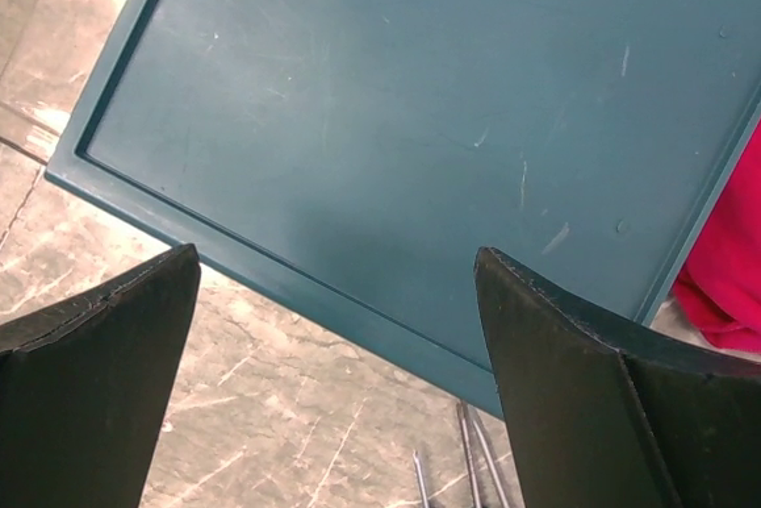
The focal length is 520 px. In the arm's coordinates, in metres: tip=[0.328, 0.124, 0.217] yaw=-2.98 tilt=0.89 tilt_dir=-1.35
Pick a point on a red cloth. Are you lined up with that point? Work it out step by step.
Red cloth: at (719, 280)
Spot straight below the gripper: (348, 243)
Gap right in the image ~ 0.197 m
Gap up in the image ~ -0.028 m
Image right, in the arm's axes = (cos(yaw), sin(yaw)) = (cos(-2.98), sin(-2.98)) = (-0.987, -0.161)
Image up, in the arm's axes = (-sin(yaw), cos(yaw)) = (0.161, -0.987)
Move = gap right * image right + gap up * image up = 0.197 * (-0.987, -0.161) + (-0.028) * (0.161, -0.987) = (-0.199, -0.004) m
Goal = tip + move = (0.328, 0.124) + (-0.199, -0.004) = (0.129, 0.120) m
Distance to move = sqrt((-0.199)**2 + (-0.004)**2) = 0.199 m
Lined up (within 0.02 m)? 0.199 >= 0.02, so no
